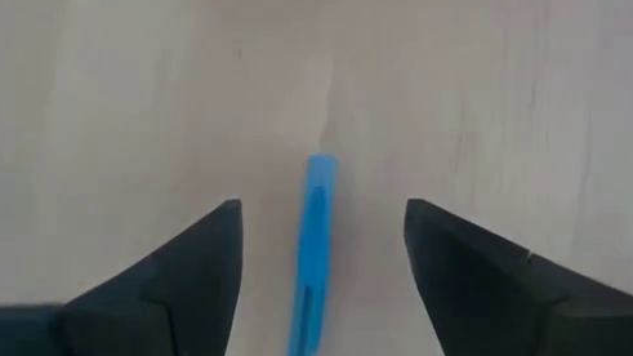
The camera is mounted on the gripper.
Find the distance between pixel x=206, y=354 and pixel x=384, y=284. Report lengths in cm.
roughly 6.9 cm

Pixel x=121, y=79 is how far from pixel x=31, y=151, in cm?
Somewhere around 3.5 cm.

How far does the camera sit from pixel x=206, y=354, in cm?
It's 7.7 cm away.

Find the depth of pixel x=493, y=63. Report lengths in cm.
Looks like 13.8 cm.

How much distance separates the camera from pixel x=31, y=151, in cm?
11.8 cm.

Can you tell how far pixel x=177, y=159 is from the camera, in cm?
It's 12.4 cm away.

